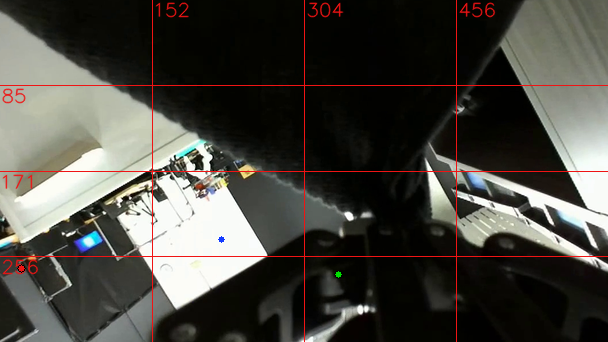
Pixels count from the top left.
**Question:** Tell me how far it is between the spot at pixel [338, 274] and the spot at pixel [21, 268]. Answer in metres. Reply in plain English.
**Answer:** Measured point to point, the spot at pixel [338, 274] and the spot at pixel [21, 268] are 5.48 m apart.

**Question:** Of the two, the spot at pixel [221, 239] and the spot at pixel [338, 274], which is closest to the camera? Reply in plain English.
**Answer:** Between the spot at pixel [221, 239] and the spot at pixel [338, 274], the one closer to the camera is the spot at pixel [338, 274].

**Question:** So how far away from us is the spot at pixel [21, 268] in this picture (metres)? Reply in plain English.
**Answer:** The z-distance from the camera to the spot at pixel [21, 268] is 4.57 m.

